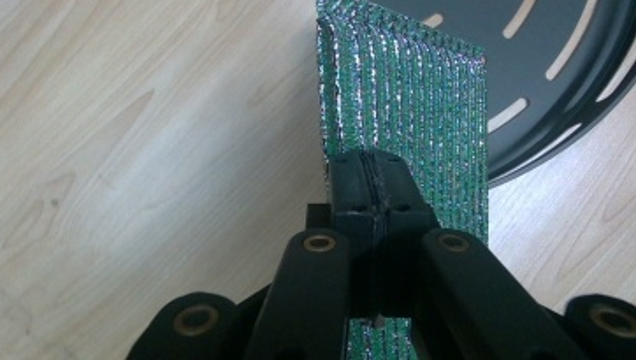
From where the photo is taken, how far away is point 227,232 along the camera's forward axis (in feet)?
0.796

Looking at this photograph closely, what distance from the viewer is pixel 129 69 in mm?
249

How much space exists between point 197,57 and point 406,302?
0.220m

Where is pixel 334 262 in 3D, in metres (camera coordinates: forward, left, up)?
(0.069, -0.003, -0.015)

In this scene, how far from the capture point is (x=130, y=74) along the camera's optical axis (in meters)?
0.249

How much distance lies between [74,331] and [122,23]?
19.7 cm

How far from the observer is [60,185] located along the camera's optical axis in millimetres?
244

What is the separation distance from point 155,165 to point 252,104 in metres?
0.073

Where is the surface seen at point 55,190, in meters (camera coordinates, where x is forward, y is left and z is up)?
(0.244, 0.166, -0.007)

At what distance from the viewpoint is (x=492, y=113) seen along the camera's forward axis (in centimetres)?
24.7

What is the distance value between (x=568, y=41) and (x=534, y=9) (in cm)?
3.1

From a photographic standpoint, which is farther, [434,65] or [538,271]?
[538,271]

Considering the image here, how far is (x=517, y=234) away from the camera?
0.799ft

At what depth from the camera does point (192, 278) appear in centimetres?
24.1

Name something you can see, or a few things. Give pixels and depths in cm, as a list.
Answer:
- rack (563,39): 25.0 cm

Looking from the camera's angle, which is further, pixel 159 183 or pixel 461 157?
pixel 159 183

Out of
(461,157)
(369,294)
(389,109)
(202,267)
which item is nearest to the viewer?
(369,294)

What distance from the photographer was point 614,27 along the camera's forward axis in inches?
9.89
